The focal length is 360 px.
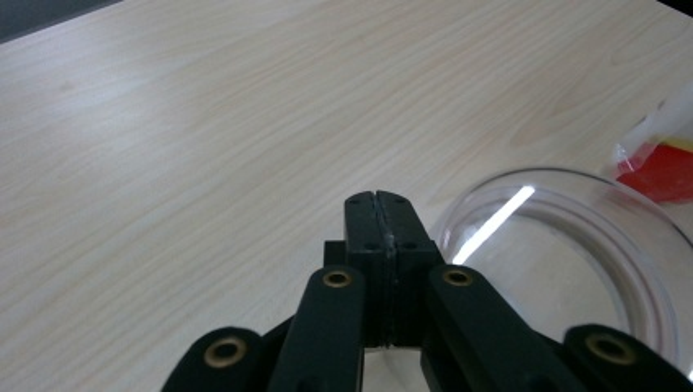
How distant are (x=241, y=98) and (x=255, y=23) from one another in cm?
9.5

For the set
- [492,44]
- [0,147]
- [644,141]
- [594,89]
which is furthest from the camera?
[492,44]

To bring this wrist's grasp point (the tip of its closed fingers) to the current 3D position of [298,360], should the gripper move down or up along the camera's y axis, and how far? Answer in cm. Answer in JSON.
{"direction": "down", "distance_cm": 1.7}

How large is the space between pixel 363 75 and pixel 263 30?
0.106 m

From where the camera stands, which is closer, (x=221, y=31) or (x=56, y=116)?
(x=56, y=116)

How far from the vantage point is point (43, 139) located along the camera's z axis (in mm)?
251

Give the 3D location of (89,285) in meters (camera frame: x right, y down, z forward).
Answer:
(-0.146, 0.050, 0.199)

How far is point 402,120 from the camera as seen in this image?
0.268 m

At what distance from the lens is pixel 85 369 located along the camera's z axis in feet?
0.584

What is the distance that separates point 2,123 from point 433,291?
33.4cm

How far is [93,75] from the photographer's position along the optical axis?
0.284m

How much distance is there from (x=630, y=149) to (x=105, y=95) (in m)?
0.363

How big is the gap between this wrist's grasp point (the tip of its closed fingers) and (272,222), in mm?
123

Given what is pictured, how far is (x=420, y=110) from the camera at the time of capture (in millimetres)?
274

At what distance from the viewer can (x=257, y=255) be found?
8.35 inches

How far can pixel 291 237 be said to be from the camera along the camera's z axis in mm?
218

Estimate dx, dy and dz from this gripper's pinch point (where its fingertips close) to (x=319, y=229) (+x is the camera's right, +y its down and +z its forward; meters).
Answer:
(-0.026, 0.013, 0.108)

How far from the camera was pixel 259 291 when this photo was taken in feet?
0.661

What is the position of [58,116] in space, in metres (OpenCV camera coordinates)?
(-0.215, -0.059, 0.261)

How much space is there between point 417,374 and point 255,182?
0.497ft

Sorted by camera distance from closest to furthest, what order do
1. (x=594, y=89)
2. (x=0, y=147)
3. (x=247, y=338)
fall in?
(x=247, y=338) → (x=0, y=147) → (x=594, y=89)

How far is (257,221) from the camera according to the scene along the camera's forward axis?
0.223m

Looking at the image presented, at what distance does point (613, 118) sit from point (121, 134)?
373 mm

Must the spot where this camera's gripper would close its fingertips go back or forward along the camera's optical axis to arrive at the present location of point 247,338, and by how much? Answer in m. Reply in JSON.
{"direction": "back", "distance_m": 0.053}

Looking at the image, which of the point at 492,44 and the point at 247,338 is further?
the point at 492,44

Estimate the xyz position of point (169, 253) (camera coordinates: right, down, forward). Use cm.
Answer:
(-10.6, 3.4, 21.1)
